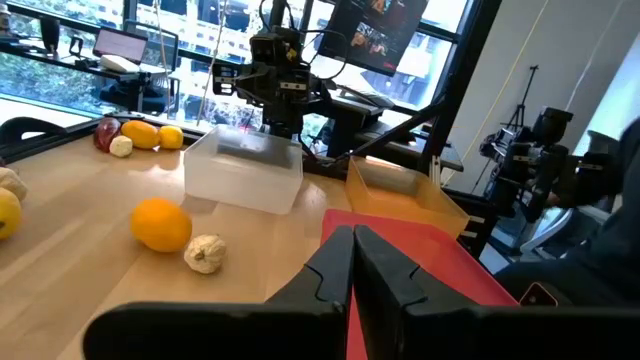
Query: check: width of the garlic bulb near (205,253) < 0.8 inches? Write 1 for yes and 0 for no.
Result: 0
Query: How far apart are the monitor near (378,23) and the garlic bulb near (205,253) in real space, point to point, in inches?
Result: 41.3
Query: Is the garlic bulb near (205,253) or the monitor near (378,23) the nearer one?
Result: garlic bulb
